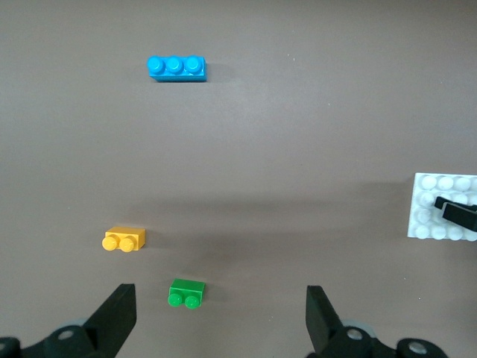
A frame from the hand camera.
The distance between the lens and the yellow block is 52.4 centimeters.
The breadth of the green two-stud brick @ [186, 293] is about 6.5 centimeters.
The distance from the green two-stud brick @ [186, 293] to the blue three-stud brick @ [177, 67] is 40.7 centimeters.
